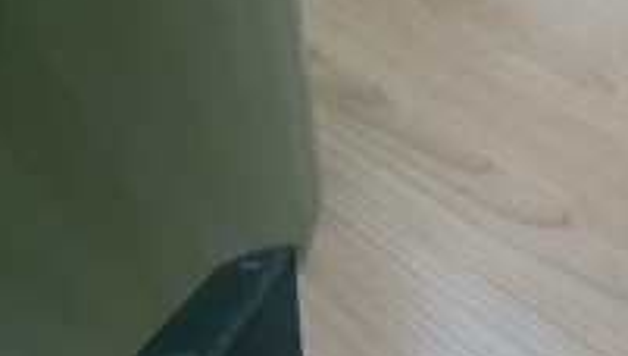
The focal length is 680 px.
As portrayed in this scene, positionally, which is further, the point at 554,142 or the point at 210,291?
the point at 554,142

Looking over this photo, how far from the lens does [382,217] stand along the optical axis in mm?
223

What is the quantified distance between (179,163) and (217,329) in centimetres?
8.1

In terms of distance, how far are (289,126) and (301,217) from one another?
36 mm

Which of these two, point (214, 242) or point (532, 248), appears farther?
point (532, 248)

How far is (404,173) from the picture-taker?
0.232 metres

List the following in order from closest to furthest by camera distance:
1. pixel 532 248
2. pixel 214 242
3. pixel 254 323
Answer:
pixel 254 323 → pixel 214 242 → pixel 532 248

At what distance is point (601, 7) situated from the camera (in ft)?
0.870

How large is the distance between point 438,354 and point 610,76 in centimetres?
12.8

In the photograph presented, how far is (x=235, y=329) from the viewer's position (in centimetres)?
7.4

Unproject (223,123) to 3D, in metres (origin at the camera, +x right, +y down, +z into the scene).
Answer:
(-0.019, -0.011, 0.156)

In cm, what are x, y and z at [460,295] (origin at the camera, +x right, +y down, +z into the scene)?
(4.4, 3.5, 20.0)

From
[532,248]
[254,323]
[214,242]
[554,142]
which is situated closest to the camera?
[254,323]

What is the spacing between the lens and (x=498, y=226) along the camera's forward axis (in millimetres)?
212

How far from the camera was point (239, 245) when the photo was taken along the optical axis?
0.605ft

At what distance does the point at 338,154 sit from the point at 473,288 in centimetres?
7.0

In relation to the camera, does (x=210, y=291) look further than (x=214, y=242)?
No

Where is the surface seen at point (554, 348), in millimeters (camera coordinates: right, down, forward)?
(69, 49, 184)

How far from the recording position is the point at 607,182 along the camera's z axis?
0.215 m

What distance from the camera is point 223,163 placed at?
0.163 meters

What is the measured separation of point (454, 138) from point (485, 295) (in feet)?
0.205

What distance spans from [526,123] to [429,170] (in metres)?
0.040

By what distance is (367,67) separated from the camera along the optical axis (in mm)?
265
